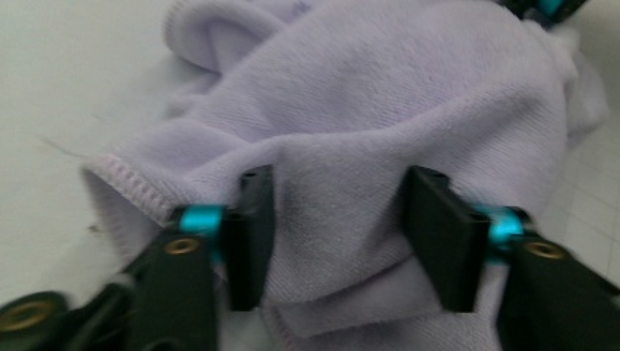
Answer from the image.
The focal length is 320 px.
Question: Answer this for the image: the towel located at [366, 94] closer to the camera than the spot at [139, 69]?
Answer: yes

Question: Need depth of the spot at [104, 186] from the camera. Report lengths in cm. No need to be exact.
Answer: 9

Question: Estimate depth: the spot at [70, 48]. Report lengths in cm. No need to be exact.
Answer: 17

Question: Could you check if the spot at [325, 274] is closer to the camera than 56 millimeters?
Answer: no

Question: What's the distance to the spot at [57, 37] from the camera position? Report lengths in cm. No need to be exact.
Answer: 18

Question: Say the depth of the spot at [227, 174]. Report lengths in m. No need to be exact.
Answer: 0.09

